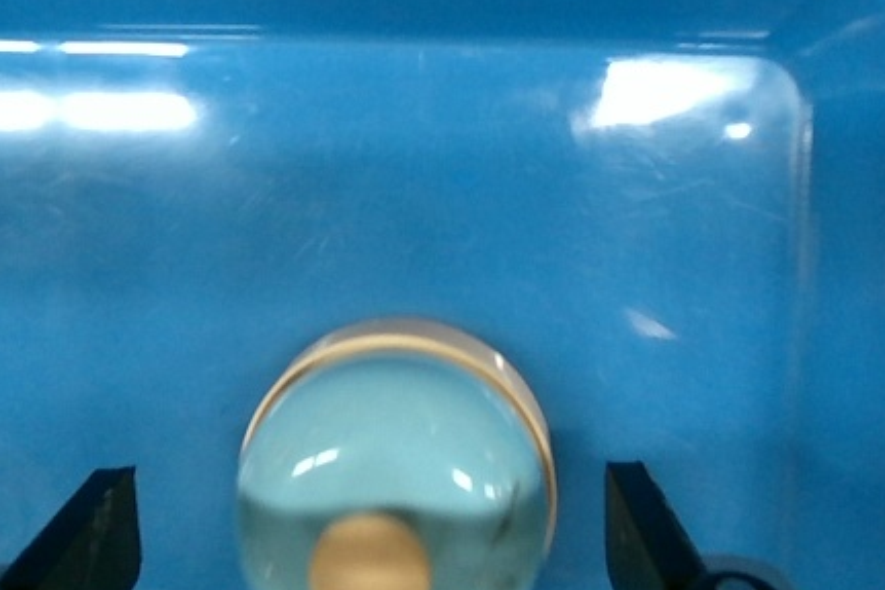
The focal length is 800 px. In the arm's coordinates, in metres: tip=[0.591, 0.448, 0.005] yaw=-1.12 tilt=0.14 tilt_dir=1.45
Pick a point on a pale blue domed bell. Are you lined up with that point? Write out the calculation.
Pale blue domed bell: pixel (397, 496)
Where the gripper would land: (371, 479)
Error right in the picture ~ 0.010 m
Error up in the picture ~ 0.011 m (as if seen from straight overhead; perspective puts the point's pixel below the landing spot)
Picture right, in the arm's axes = (cos(yaw), sin(yaw)) = (cos(-1.12), sin(-1.12)) = (0.436, -0.900)
Picture up, in the arm's axes = (-sin(yaw), cos(yaw)) = (0.900, 0.436)
Move = error right * picture right + error up * picture up = 0.010 * (0.436, -0.900) + 0.011 * (0.900, 0.436) = (0.014, -0.004) m
Target = tip + move = (0.591, 0.448) + (0.014, -0.004) = (0.605, 0.444) m
Length of the move = sqrt(0.014**2 + (-0.004)**2) = 0.015 m
Lined up (within 0.02 m)? 0.015 < 0.02, so yes
